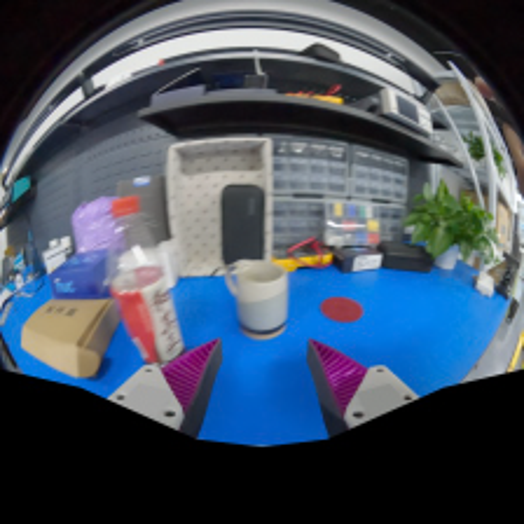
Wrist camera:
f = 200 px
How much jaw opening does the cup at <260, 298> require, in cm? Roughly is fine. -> 8 cm
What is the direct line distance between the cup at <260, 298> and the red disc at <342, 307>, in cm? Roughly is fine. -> 20 cm
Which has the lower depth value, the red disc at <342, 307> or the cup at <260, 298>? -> the cup
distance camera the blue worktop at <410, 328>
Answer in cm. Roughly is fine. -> 30 cm
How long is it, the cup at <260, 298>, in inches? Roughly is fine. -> 5 in
